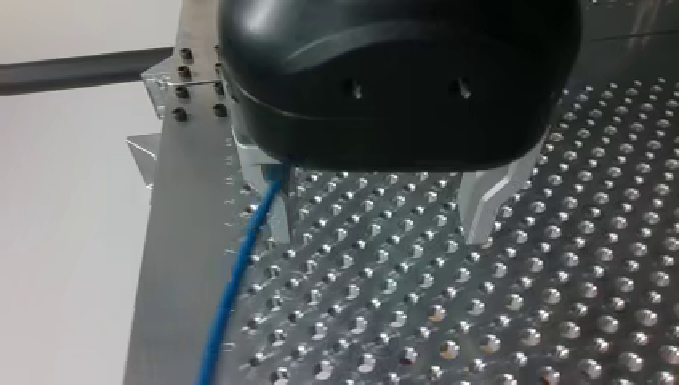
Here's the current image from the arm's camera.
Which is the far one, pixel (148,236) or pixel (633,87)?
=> pixel (633,87)
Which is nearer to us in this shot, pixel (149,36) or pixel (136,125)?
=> pixel (136,125)
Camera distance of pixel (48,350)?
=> around 25.0cm
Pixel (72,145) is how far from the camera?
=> around 38.1cm
